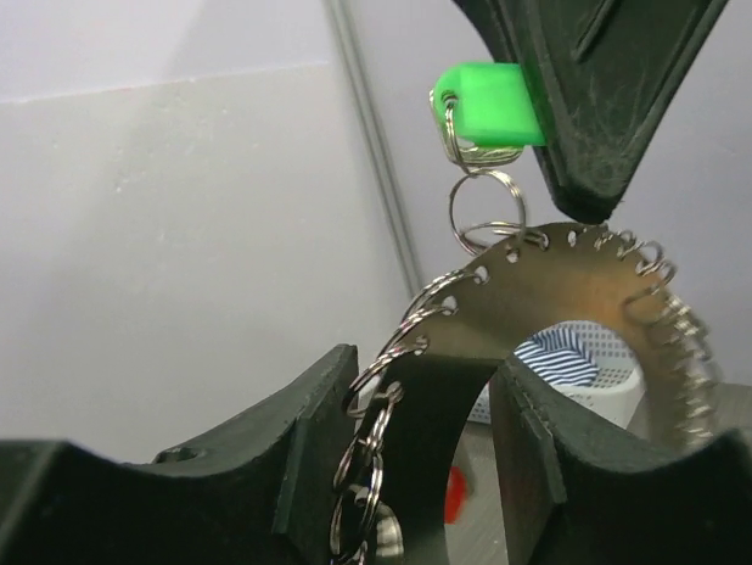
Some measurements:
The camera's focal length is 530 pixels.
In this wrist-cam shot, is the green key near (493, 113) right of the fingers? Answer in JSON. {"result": true}
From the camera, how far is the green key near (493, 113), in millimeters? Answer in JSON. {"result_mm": 121}
